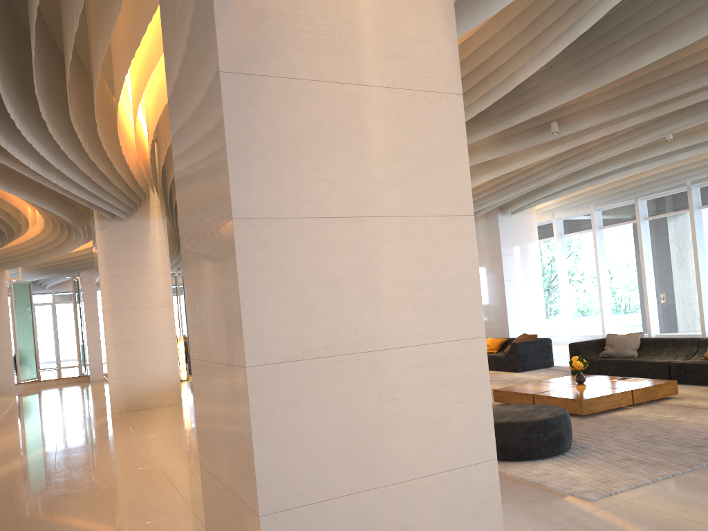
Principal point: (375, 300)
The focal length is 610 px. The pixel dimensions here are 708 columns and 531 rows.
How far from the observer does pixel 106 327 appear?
438 inches

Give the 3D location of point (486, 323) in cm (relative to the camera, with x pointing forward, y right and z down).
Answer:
(1609, 292, 60)

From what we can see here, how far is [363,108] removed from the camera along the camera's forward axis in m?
2.88

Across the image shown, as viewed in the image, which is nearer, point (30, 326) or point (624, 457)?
point (624, 457)

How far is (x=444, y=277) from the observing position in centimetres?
304

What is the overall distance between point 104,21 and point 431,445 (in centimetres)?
454

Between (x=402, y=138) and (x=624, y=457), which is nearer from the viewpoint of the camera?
(x=402, y=138)

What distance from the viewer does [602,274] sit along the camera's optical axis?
1577 centimetres

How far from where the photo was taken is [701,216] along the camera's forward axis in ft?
43.8

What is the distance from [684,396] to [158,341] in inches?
348

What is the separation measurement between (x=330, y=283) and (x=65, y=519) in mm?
3613

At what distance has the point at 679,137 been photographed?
9.44 m

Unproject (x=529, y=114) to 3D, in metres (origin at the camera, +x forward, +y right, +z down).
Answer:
(7.15, 1.80, -2.17)

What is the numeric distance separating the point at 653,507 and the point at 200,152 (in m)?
3.51

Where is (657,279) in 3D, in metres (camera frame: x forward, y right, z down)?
(14.47, 6.66, -0.50)

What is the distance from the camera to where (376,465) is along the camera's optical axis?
2814 millimetres

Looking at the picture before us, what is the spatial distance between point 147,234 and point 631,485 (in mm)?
9741

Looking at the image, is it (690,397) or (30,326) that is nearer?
(690,397)

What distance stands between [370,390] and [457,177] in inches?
45.8

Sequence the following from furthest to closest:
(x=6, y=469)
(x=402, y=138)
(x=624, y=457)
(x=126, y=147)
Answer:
(x=126, y=147), (x=6, y=469), (x=624, y=457), (x=402, y=138)

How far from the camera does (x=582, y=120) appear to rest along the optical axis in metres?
7.75

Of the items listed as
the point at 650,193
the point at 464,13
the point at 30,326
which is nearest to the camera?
the point at 464,13

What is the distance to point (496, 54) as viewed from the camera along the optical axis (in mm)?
5923
